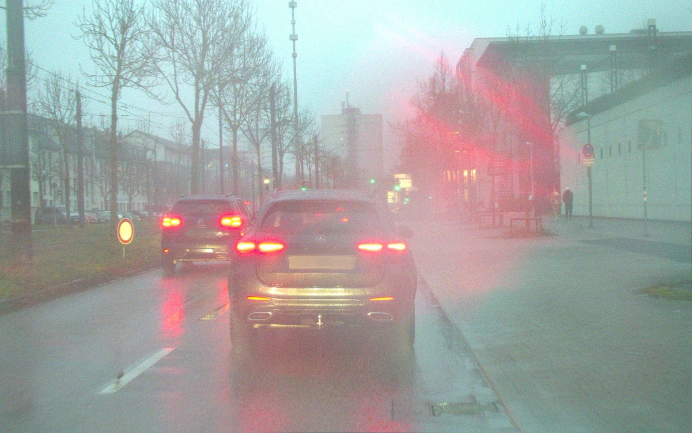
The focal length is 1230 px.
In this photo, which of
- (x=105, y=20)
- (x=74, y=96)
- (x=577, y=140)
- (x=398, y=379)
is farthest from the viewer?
(x=74, y=96)

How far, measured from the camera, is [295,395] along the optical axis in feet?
37.1

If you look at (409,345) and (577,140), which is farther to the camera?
(577,140)

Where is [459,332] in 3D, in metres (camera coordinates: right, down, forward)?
(1.07, 1.10, 11.36)

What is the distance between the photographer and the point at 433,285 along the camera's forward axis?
11.4 m

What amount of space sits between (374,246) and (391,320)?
699mm

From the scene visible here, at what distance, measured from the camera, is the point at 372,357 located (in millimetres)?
11392

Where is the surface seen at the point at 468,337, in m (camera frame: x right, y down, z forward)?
(1.15, 1.14, 11.36)

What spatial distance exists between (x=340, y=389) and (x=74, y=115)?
2401 inches

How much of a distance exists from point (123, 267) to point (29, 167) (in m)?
5.88

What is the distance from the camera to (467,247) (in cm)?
1137

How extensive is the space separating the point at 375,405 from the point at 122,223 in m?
17.8

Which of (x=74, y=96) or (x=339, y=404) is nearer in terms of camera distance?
(x=339, y=404)

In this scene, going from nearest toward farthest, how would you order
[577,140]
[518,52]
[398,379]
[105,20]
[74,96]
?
1. [398,379]
2. [105,20]
3. [518,52]
4. [577,140]
5. [74,96]

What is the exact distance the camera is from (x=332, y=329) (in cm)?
1138

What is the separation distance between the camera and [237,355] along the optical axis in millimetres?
11352

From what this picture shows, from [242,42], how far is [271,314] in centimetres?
3147

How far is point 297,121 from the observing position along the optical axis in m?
11.5

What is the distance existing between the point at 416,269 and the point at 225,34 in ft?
111

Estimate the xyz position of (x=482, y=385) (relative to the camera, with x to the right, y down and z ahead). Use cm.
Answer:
(119, 147, 1053)

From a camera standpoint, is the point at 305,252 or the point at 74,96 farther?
the point at 74,96

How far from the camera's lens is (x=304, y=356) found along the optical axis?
11394mm

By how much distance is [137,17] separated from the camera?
98.2 feet
